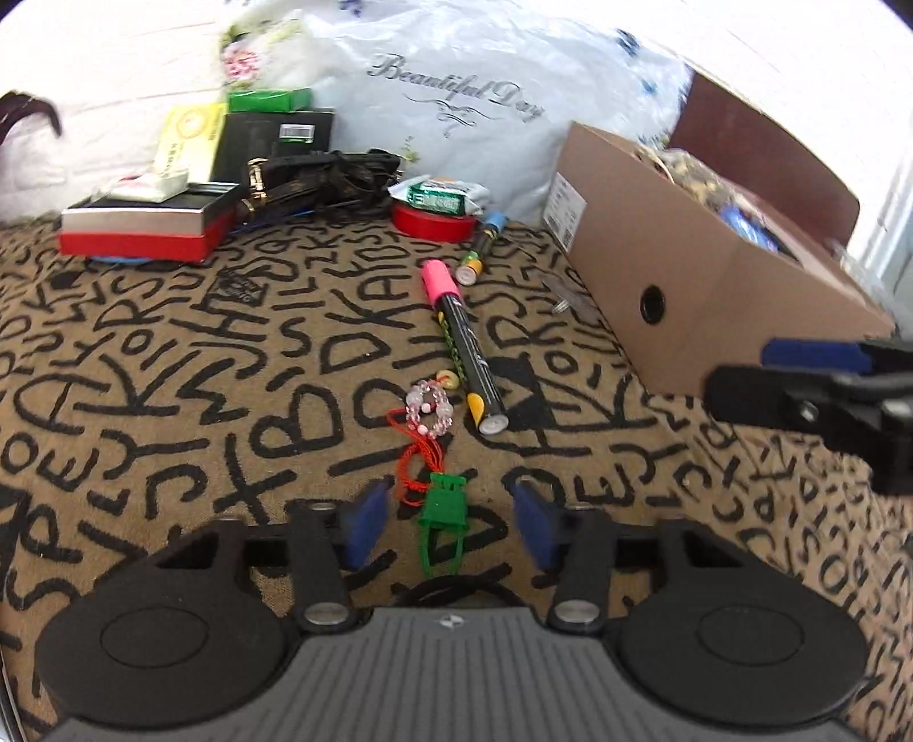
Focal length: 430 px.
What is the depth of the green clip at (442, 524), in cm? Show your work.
Real size ≈ 1.8 cm
Opposite edges: (419, 525), (467, 524)
Size in pixels = √((467 - 419)² + (525 - 524)²) = 48 px
Depth = focal length · real size / size in pixels = 430 · 1.8 / 48 = 16.1 cm
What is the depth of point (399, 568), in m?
0.144
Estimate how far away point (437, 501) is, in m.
0.159
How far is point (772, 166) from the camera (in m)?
0.393
